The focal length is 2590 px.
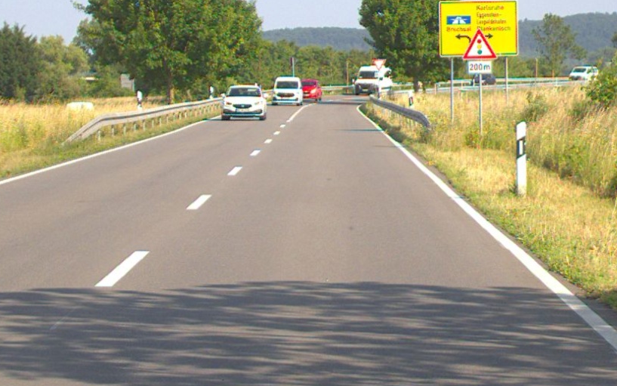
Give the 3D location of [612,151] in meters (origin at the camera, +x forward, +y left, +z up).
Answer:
(43.96, -5.16, 0.70)

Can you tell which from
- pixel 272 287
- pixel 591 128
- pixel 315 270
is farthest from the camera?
pixel 591 128

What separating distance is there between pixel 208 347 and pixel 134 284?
4.58 m

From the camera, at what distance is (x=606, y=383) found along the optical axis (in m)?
13.4

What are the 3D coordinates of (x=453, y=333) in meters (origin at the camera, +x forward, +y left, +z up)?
(15.88, -0.89, -0.86)

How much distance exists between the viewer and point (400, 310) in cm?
1755

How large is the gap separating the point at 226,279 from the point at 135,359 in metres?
5.90

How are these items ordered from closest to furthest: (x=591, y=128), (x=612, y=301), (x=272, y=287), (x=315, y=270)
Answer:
(x=612, y=301) < (x=272, y=287) < (x=315, y=270) < (x=591, y=128)

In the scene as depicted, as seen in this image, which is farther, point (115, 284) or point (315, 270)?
point (315, 270)

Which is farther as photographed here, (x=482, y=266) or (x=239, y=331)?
(x=482, y=266)

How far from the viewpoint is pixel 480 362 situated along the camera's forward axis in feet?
47.0

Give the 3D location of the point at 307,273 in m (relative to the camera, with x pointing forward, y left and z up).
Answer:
(20.58, 0.00, -0.64)

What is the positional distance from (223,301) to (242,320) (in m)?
1.28

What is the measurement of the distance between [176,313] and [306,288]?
7.73ft

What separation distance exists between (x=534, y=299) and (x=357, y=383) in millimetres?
5397

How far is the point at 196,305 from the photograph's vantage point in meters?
17.9

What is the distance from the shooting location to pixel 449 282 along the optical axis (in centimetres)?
1988

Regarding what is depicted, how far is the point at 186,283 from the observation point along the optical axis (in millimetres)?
19629

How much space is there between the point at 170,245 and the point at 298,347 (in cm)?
948

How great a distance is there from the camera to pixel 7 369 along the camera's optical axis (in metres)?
13.8

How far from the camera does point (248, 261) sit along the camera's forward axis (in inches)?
871

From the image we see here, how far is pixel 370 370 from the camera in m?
13.9

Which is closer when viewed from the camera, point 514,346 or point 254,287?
point 514,346
